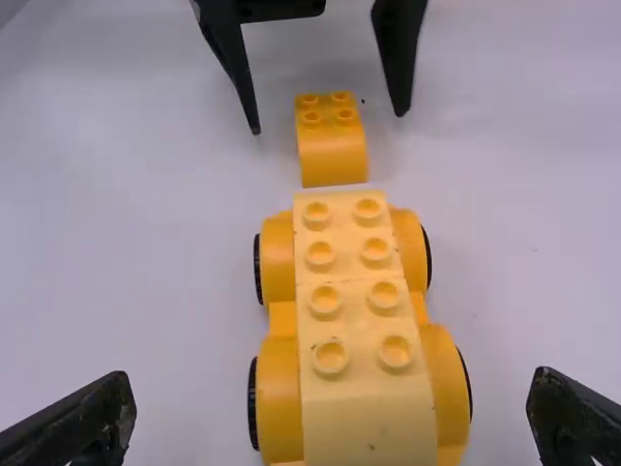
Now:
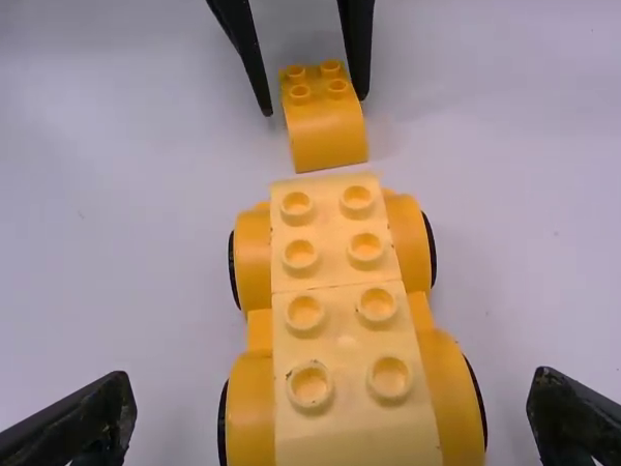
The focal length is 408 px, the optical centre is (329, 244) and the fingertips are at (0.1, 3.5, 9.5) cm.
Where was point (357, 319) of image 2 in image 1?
[368, 306]
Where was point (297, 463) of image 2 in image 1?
[320, 419]
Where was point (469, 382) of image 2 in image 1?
[459, 365]
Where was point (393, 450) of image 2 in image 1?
[397, 410]
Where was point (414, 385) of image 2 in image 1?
[414, 358]
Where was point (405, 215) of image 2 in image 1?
[406, 227]
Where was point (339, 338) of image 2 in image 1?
[354, 320]
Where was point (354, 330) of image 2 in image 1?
[365, 315]
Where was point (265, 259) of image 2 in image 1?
[288, 257]
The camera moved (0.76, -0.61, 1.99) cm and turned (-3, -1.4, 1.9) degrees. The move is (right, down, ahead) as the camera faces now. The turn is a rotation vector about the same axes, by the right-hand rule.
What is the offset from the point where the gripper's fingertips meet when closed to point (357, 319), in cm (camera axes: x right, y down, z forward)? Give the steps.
In image 1: (368, 306)
Lens distortion: small
With the camera's turn undone = (368, 306) rotated by (3, 1.4, -1.9) degrees = (379, 283)
Shift in y = 283 − 319 = -36 px
Pixels from centre = 283 − 244 = 39 px
Depth = (focal length × move down − pixels from centre × move ahead) ÷ shift = (408 × (-0.61) − 39 × 1.99) ÷ (-36) = (-248.88 − 77.61) ÷ (-36) = -326.49 ÷ (-36) = 9.1 cm
Right of the camera = (x − centre x) × depth ÷ focal length = (357 − 329) × 9.1 ÷ 408 = 0.6 cm
Down from the camera = (y − centre y) × depth ÷ focal length = (319 − 244) × 9.1 ÷ 408 = 1.7 cm
Offset = (right, down, depth) − fingertips = (0.6, 1.7, 9.1) − (0.1, 3.5, 9.5) = (0.5, -1.8, -0.4) cm
If I closed now, would that point be between the fingertips? maybe
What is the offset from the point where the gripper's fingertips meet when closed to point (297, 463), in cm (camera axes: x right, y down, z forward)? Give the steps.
In image 1: (320, 419)
Lens distortion: small
With the camera's turn undone = (320, 419) rotated by (3, 1.4, -1.9) degrees = (335, 394)
Shift in y = 394 − 463 = -69 px
Pixels from centre = 394 − 244 = 150 px
Depth = (focal length × move down − pixels from centre × move ahead) ÷ shift = (408 × (-0.61) − 150 × 1.99) ÷ (-69) = (-248.88 − 298.5) ÷ (-69) = -547.38 ÷ (-69) = 7.9 cm
Right of the camera = (x − centre x) × depth ÷ focal length = (297 − 329) × 7.9 ÷ 408 = -0.6 cm
Down from the camera = (y − centre y) × depth ÷ focal length = (463 − 244) × 7.9 ÷ 408 = 4.2 cm
Offset = (right, down, depth) − fingertips = (-0.6, 4.2, 7.9) − (0.1, 3.5, 9.5) = (-0.7, 0.7, -1.6) cm
If I closed now, would that point be between the fingertips? yes
